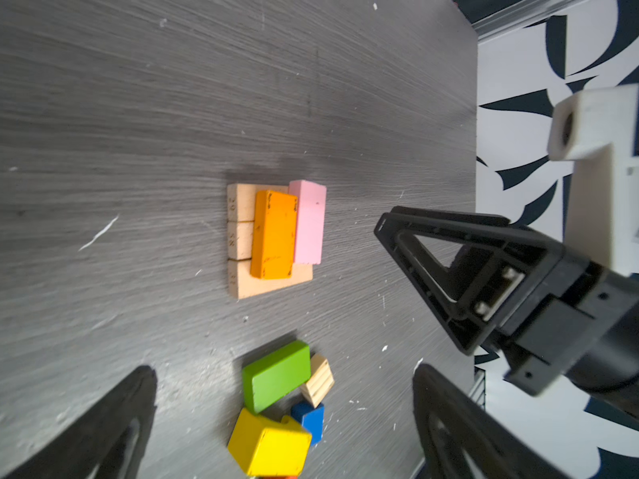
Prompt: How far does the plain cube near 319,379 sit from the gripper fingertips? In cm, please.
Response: 17.1 centimetres

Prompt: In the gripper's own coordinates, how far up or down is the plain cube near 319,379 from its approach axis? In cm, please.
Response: 13.5 centimetres down

